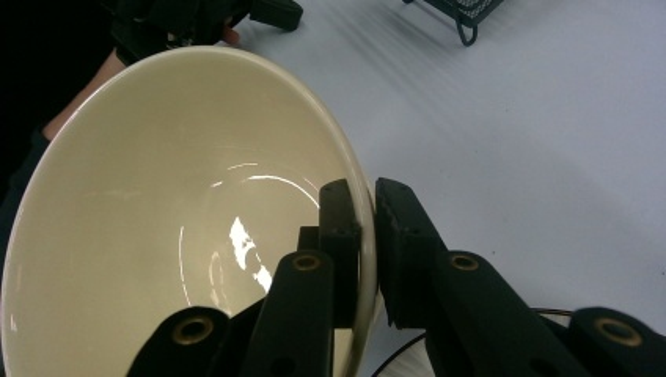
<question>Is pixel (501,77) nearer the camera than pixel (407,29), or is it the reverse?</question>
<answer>Pixel (501,77)</answer>
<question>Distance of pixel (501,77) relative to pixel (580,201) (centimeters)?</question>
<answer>9 cm</answer>
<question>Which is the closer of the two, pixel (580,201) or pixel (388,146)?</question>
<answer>Pixel (580,201)</answer>
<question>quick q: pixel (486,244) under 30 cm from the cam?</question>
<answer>Yes</answer>
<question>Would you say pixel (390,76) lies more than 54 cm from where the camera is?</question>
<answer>No</answer>
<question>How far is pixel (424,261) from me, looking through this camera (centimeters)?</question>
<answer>7 cm</answer>
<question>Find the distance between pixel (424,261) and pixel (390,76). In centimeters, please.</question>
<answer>19 cm</answer>
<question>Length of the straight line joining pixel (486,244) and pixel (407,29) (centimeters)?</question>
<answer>16 cm</answer>
